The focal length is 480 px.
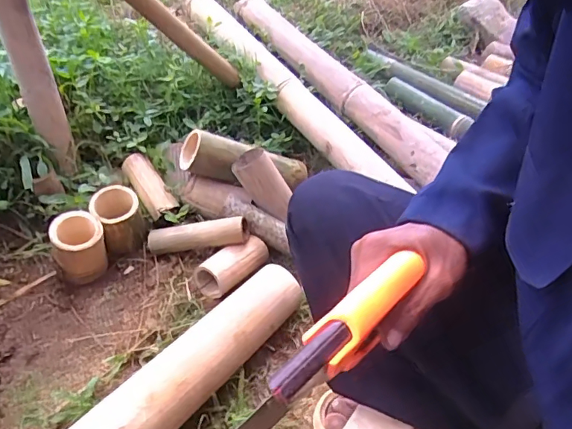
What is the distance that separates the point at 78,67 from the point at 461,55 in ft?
3.441

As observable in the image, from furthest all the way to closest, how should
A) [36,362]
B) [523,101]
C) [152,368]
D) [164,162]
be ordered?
[164,162]
[36,362]
[152,368]
[523,101]

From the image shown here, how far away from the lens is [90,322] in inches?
29.65

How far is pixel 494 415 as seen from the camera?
0.447 meters

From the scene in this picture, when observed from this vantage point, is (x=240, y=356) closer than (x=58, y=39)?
Yes

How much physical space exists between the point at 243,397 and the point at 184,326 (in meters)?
0.149

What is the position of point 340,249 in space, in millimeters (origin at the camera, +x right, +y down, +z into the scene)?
(59, 38, 512)

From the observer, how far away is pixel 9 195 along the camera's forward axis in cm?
85.2

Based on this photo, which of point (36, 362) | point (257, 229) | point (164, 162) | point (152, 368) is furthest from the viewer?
point (164, 162)

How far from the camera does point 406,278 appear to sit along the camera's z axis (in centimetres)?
35.0

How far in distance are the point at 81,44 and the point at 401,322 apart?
88.8 cm

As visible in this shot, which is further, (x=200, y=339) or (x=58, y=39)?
(x=58, y=39)

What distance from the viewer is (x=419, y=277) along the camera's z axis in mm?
352

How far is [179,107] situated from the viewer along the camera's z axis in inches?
38.76

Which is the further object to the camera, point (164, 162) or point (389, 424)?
point (164, 162)

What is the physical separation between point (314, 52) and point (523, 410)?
856 mm

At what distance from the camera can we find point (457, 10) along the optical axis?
4.792 ft

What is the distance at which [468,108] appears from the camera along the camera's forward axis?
1.164 meters

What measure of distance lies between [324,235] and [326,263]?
3.2 cm

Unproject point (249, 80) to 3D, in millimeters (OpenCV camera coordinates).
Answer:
(-76, -284, 1005)

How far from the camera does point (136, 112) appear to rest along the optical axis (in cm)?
93.9

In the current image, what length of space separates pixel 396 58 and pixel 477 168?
0.985 meters

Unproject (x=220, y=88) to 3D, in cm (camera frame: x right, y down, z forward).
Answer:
(-14.1, -27.3, 102.8)
